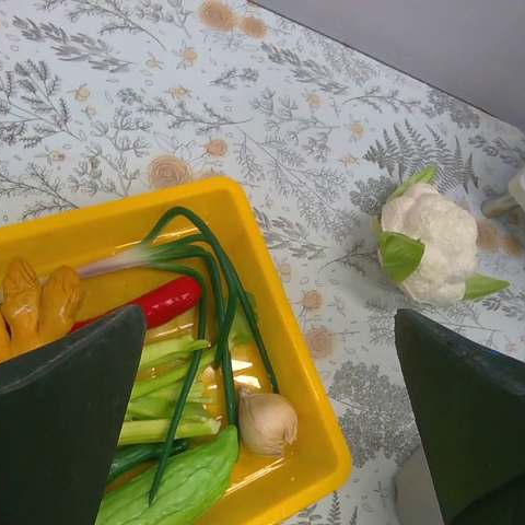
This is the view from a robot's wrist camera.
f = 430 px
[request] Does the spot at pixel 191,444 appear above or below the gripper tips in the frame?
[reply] Below.
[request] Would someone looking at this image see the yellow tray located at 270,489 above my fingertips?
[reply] No.
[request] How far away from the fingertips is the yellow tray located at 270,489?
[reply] Roughly 214 mm.
